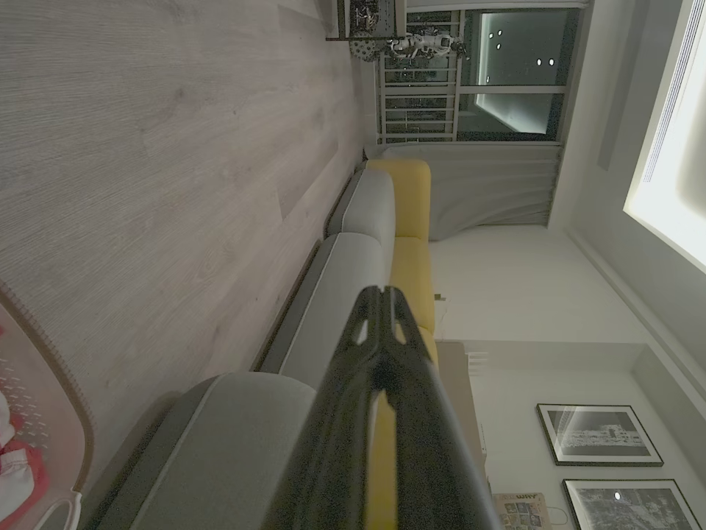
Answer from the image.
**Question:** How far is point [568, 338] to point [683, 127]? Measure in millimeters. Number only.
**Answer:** 2052

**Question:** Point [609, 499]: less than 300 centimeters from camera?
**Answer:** Yes

